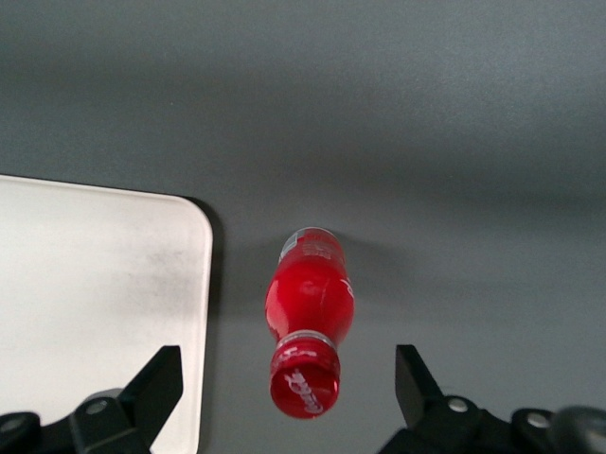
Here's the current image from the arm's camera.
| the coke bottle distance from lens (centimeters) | 18 |
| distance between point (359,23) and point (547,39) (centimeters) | 15 |
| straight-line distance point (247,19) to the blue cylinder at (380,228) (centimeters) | Not in view. |
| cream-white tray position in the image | (90,302) |
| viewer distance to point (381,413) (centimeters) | 34 |
